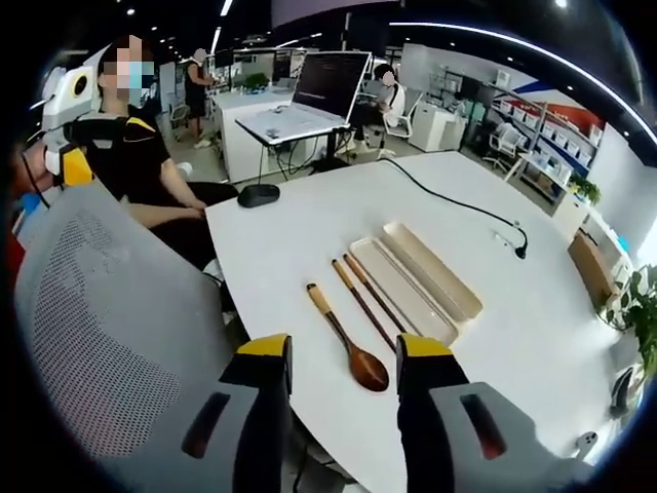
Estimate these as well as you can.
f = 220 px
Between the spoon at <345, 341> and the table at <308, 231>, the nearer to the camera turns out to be the spoon.
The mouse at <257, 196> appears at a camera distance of 18 inches.
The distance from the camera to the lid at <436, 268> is 14 inches.
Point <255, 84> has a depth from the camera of 86 inches.
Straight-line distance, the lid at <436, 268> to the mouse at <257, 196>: 16 inches.
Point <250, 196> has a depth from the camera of 18 inches.
